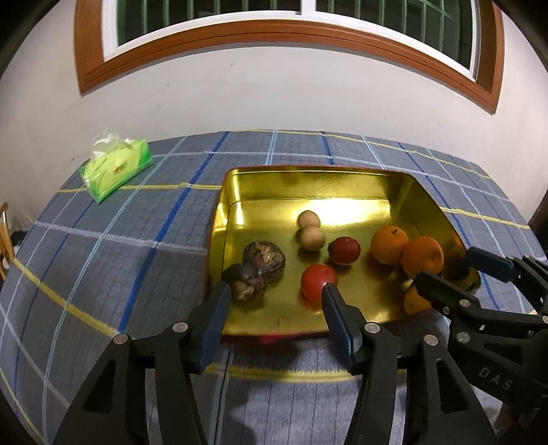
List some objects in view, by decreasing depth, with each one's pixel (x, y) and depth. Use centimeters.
green tissue pack: [114, 160], 26.4 cm
gold metal tray: [265, 203], 25.3 cm
light brown longan: [307, 218], 21.5 cm
light brown longan: [311, 238], 19.6 cm
orange fruit: [387, 244], 17.7 cm
dark brown mushroom: [269, 260], 17.0 cm
red tomato: [313, 278], 15.7 cm
dark brown mushroom: [246, 283], 15.1 cm
orange fruit: [422, 253], 14.7 cm

